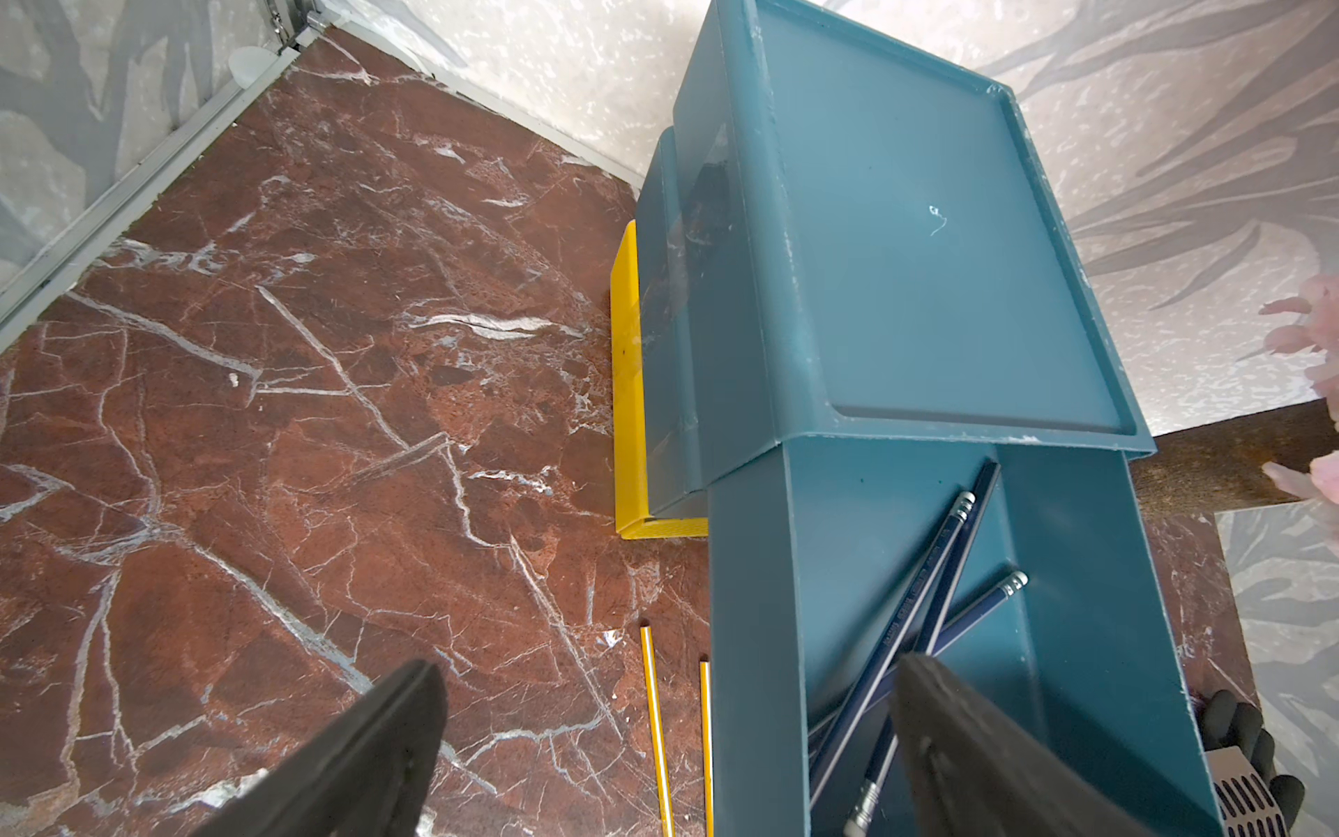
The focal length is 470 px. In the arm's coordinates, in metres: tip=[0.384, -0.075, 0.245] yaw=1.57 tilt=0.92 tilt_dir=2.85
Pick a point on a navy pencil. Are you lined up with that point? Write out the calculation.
Navy pencil: at (881, 658)
Going straight down, the gripper lands at: (536, 645)
Error right in the picture ≈ 0.127 m
Error up in the picture ≈ -0.002 m
Picture right, in the arm's axes = (cos(yaw), sin(yaw)) = (cos(1.57), sin(1.57)) = (0.001, 1.000)
Picture up, in the arm's axes = (-sin(yaw), cos(yaw)) = (-1.000, 0.001)
Move = error right × picture right + error up × picture up = 0.127 × (0.001, 1.000) + (-0.002) × (-1.000, 0.001) = (0.002, 0.127) m
Goal = tip + move = (0.384, -0.075) + (0.002, 0.127) = (0.386, 0.052) m
Distance to move = √(0.002² + 0.127²) = 0.127 m
Lined up (within 0.02 m)? 0.127 ≥ 0.02, so no
